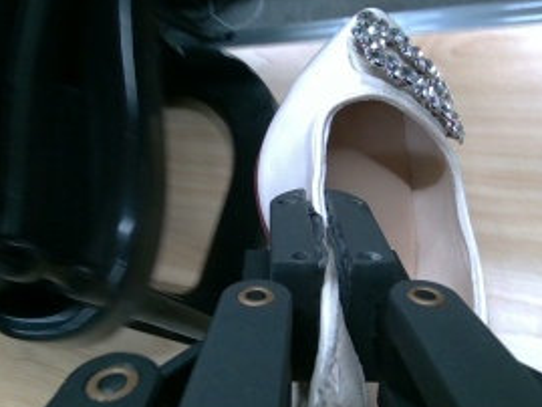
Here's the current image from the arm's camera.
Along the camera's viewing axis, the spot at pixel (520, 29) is 27.6 cm out.
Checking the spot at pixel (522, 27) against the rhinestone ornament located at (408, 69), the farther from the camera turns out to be the spot at pixel (522, 27).
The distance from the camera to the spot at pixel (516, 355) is 20.1 cm.
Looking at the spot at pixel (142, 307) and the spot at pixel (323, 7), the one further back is the spot at pixel (323, 7).
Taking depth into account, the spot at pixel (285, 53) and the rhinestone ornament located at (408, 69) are 21.9 cm apart.
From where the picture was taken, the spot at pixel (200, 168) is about 34.2 cm away.
